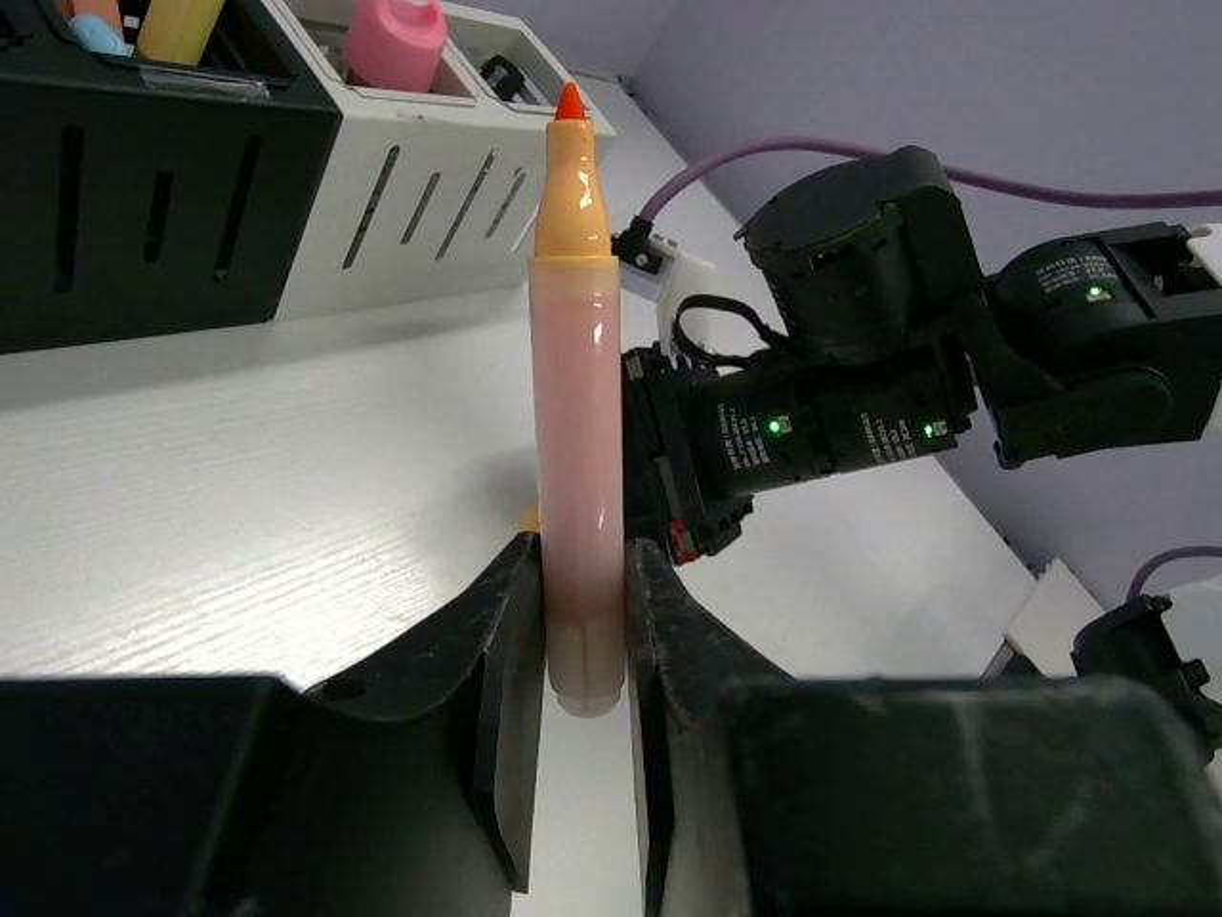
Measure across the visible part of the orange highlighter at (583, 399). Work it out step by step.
Real size ≈ 1.3 cm
Opposite edges: (535, 400), (619, 399)
Size in the image = √((619 - 535)² + (400 - 399)²) = 84 px
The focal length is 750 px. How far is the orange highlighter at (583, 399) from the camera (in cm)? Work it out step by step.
Distance = focal length × real size / size in the image = 750 × 1.3 / 84 = 11.6 cm
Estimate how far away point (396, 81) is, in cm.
34.4
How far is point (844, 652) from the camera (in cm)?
47.9
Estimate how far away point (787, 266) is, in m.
0.261
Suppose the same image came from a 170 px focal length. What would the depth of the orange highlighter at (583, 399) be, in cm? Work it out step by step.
Distance = focal length × real size / size in the image = 170 × 1.3 / 84 = 2.6 cm
